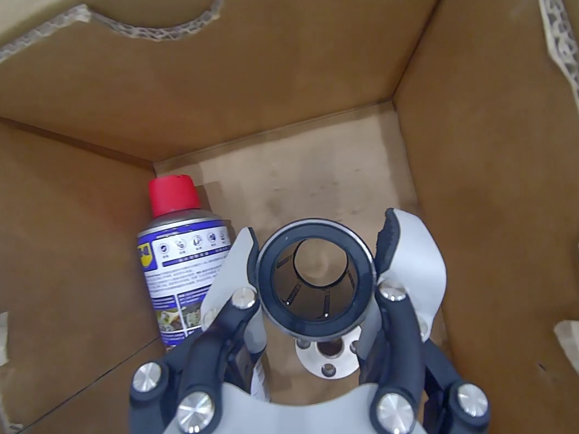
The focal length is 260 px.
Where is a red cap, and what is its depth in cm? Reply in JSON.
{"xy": [173, 192], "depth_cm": 18.7}
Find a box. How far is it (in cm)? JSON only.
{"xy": [344, 86], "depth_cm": 17.8}
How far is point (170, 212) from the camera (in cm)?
18.6
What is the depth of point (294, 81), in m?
0.159
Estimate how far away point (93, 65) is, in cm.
10.5
